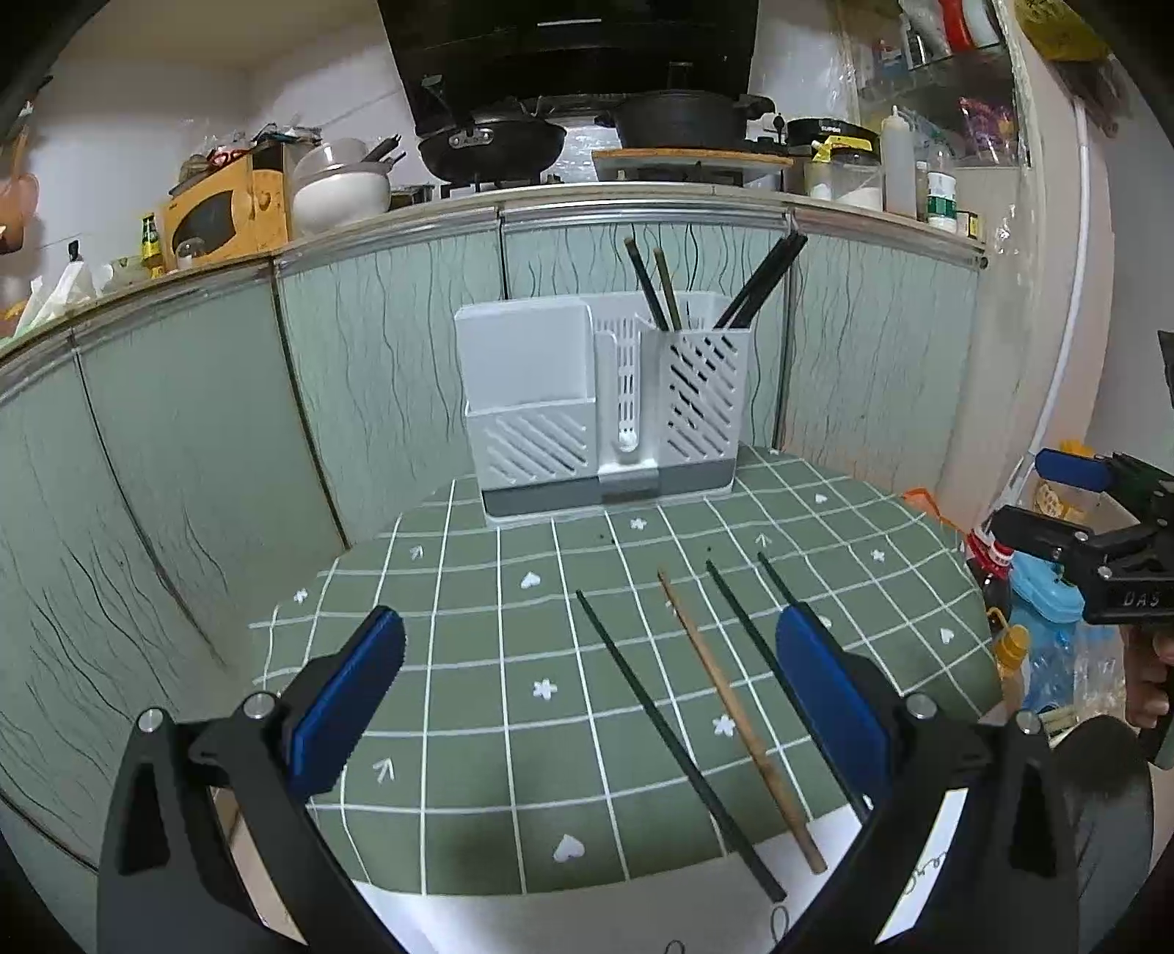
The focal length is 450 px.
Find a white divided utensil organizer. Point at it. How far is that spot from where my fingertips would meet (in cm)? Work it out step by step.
Where the fingertips would meet: at (586, 605), depth ≈ 13.1 cm
White divided utensil organizer: at (577, 389), depth ≈ 35.7 cm
Ahead = object depth − fingertip depth = 35.7 − 13.1 = 22.6 cm
Right of the fingertips ≈ -0.8 cm
Down from the fingertips ≈ -11.4 cm
Distance = √(ahead² + right² + down²) = √(22.6² + (-0.8)² + (-11.4)²) = 25.3 cm
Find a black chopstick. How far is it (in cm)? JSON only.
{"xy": [629, 243], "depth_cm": 27.2}
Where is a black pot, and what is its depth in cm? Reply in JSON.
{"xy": [666, 117], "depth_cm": 66.2}
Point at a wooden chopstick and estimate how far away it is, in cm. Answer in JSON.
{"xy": [784, 800], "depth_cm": 17.4}
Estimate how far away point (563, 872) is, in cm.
15.5
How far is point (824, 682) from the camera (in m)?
0.080
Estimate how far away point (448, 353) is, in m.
0.706
